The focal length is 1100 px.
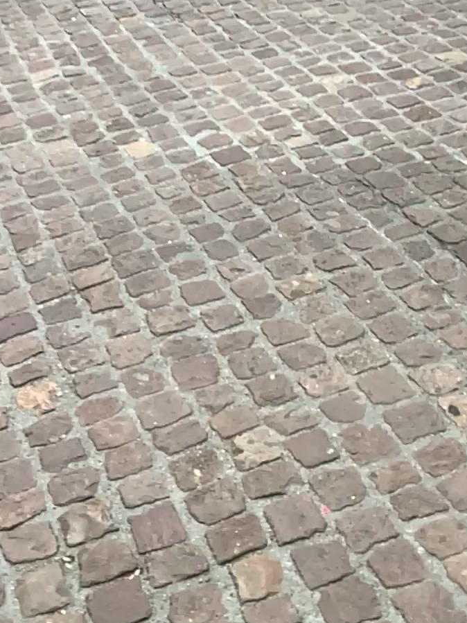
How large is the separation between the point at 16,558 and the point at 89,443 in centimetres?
30

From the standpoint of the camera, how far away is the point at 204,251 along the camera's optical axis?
9.29 ft

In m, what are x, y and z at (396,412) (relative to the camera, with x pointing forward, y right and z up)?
(2.24, 0.32, -0.20)

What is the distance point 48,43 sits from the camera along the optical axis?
4.26 metres

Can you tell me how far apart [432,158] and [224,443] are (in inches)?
51.0

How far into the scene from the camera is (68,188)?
3.21 meters

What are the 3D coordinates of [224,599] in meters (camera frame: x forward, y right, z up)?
(1.89, -0.01, -0.47)

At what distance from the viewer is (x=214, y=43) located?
408 centimetres

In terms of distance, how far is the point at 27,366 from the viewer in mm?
2506

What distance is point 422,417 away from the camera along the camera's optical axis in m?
2.22

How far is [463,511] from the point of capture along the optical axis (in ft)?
6.55

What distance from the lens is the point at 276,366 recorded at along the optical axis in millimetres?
2406

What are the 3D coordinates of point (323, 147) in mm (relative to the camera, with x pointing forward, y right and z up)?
(3257, 268, 486)

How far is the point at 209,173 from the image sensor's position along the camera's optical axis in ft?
10.5
